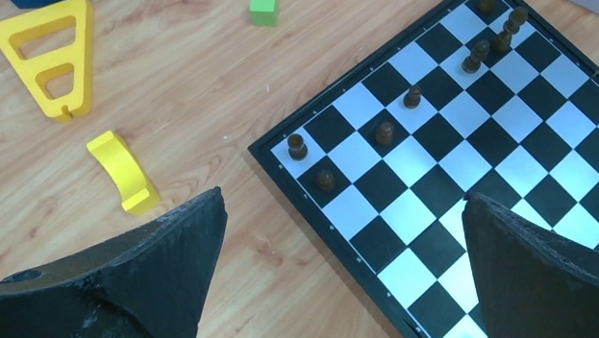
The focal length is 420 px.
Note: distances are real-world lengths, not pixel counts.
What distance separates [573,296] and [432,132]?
1.023 ft

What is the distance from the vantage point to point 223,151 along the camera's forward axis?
16.00 inches

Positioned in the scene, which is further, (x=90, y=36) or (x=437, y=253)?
(x=90, y=36)

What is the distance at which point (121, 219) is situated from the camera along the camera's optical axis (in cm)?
39.7

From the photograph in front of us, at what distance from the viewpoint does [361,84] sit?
0.390 metres

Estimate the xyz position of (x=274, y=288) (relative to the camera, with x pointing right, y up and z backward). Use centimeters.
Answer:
(-2.1, -10.3, -36.9)

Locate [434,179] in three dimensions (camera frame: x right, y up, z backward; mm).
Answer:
(120, -9, -360)

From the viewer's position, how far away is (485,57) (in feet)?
1.172

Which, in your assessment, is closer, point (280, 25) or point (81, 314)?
point (81, 314)

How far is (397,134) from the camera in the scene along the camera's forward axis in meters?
0.374

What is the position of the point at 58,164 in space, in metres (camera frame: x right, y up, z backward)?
(-0.225, 0.005, -0.416)

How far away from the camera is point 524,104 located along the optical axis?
37.1cm

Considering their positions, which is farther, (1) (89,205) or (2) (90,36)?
(2) (90,36)

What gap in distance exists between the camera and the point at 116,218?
398 mm

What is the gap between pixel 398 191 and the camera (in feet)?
1.183

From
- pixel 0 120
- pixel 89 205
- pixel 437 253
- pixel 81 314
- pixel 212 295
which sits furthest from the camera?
pixel 0 120

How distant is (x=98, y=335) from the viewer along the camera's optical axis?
0.078m

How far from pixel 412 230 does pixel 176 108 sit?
0.835 feet

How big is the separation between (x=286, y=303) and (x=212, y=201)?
0.251 m

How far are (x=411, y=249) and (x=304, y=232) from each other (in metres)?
0.096

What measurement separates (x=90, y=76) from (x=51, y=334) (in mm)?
423

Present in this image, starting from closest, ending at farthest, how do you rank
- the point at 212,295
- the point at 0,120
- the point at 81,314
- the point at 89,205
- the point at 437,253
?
the point at 81,314
the point at 437,253
the point at 212,295
the point at 89,205
the point at 0,120

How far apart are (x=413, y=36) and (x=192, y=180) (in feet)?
0.840
